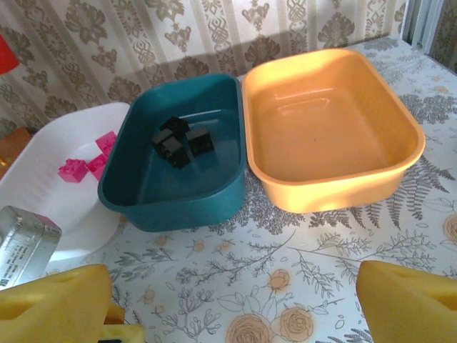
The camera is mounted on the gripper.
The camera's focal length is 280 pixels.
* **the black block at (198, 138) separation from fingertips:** 12 in
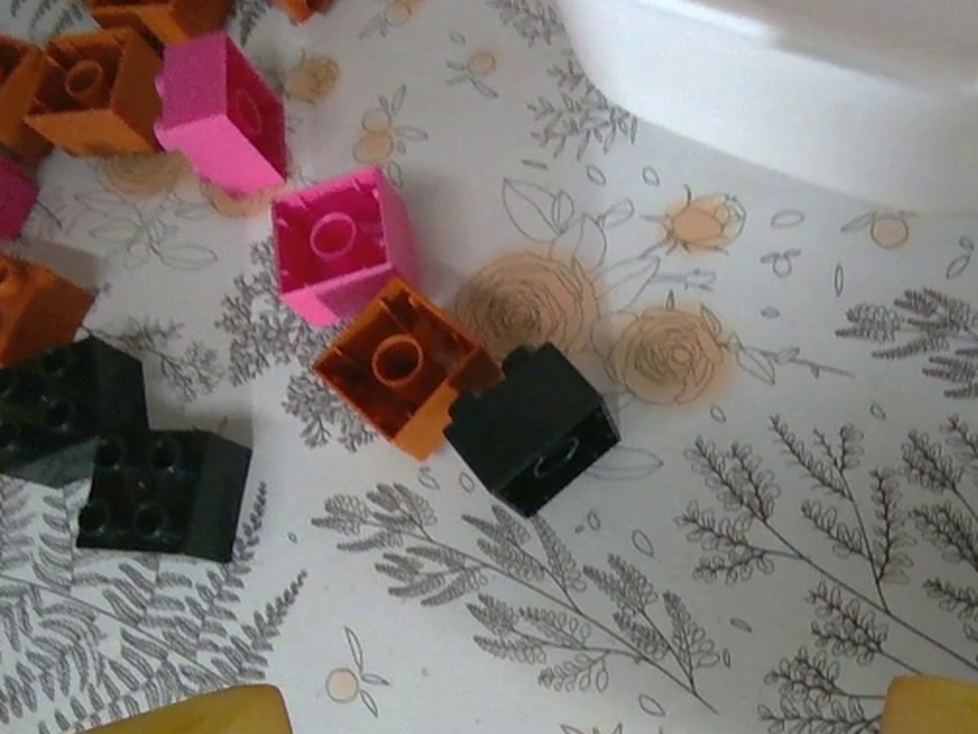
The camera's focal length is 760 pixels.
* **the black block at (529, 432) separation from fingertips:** 3 in
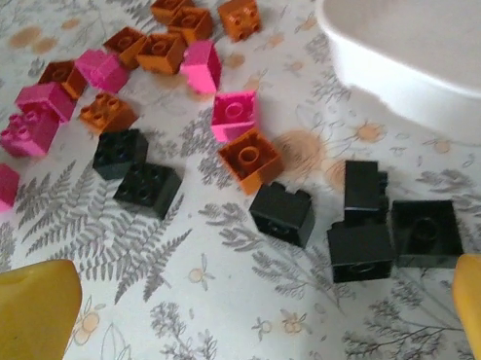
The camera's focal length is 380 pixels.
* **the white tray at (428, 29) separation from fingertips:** 11 in
